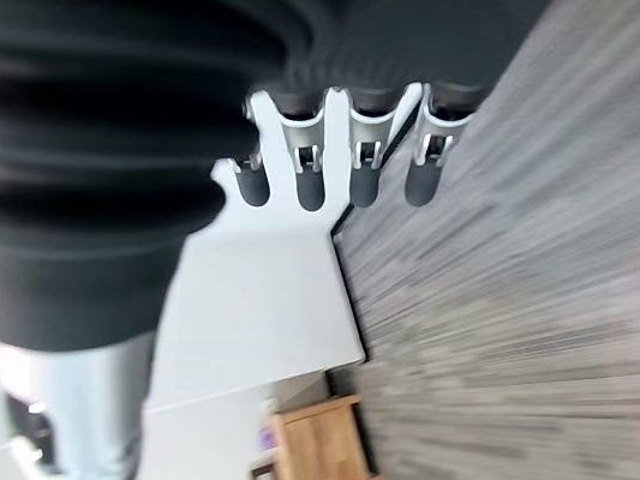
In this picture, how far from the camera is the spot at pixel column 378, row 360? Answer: about 151.7 centimetres
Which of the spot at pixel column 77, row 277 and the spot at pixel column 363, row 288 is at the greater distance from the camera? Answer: the spot at pixel column 363, row 288
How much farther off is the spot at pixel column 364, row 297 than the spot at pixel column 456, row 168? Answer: about 53.9 centimetres
